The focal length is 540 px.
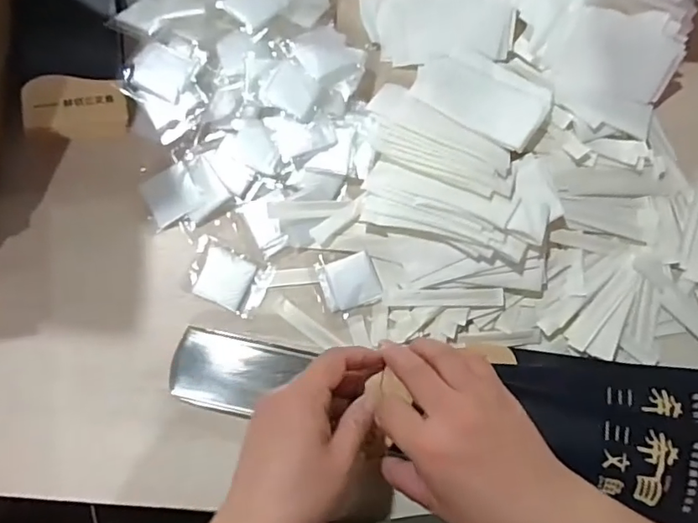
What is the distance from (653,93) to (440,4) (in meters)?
0.19

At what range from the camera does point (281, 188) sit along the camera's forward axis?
16.92 inches

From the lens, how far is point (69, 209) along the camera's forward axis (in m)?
0.42

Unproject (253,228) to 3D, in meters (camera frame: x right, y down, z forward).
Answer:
(-0.076, -0.026, 0.428)

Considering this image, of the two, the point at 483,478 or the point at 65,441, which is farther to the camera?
the point at 65,441

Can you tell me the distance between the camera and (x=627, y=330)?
417 millimetres

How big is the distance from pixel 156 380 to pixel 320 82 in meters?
0.26

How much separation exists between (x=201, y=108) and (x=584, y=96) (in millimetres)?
314

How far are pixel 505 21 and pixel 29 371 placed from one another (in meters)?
0.47

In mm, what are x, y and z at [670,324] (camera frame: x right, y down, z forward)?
(252, 50, 422)

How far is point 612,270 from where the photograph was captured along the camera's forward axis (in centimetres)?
42.3

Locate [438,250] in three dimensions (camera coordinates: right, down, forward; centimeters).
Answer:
(6.8, -0.9, 40.9)

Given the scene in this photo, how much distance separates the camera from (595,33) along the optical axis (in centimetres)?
43.2

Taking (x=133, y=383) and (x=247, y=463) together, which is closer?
(x=247, y=463)

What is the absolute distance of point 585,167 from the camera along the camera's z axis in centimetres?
43.5

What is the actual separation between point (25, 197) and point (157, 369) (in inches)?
6.70

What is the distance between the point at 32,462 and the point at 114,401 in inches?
2.74

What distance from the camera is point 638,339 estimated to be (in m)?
0.42

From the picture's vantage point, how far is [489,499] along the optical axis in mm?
307

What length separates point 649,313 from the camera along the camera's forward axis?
16.58 inches
